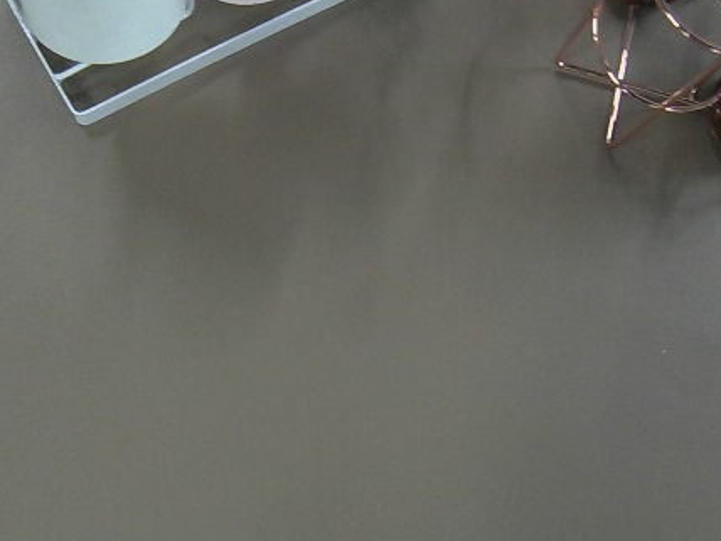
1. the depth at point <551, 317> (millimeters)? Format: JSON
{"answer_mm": 439}
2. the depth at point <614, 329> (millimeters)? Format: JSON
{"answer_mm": 440}
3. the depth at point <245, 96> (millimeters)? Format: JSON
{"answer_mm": 454}
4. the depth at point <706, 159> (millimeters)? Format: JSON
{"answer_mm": 470}
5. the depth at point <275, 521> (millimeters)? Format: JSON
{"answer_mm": 400}
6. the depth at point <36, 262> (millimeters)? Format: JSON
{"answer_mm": 422}
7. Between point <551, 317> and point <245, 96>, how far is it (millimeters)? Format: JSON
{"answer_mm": 214}
